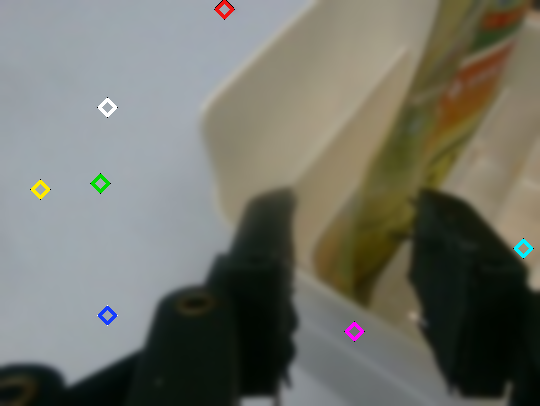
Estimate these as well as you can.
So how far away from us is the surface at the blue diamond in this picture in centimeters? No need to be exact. 25 centimeters
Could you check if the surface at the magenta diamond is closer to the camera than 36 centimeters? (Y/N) Y
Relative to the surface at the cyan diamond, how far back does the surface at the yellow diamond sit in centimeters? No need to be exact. 6 centimeters
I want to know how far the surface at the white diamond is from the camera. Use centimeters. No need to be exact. 33 centimeters
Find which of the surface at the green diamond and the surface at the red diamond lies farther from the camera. The surface at the red diamond
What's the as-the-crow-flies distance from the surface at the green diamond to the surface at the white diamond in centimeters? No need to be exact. 6 centimeters
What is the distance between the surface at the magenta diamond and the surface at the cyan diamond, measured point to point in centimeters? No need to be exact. 10 centimeters
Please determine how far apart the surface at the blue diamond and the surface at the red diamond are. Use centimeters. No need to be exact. 25 centimeters
